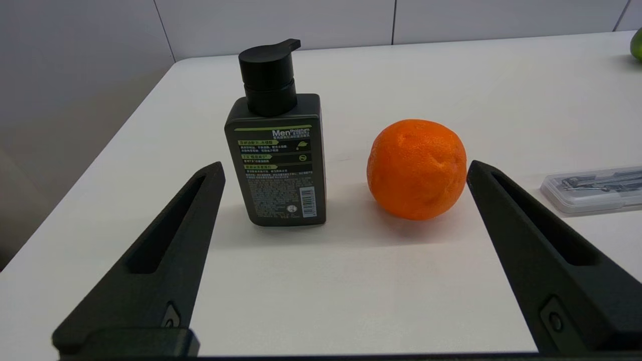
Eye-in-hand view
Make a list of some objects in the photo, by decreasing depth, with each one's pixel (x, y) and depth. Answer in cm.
1. clear plastic case: [612, 189], 26.9 cm
2. orange fruit: [417, 169], 22.6 cm
3. black pump bottle: [273, 133], 21.1 cm

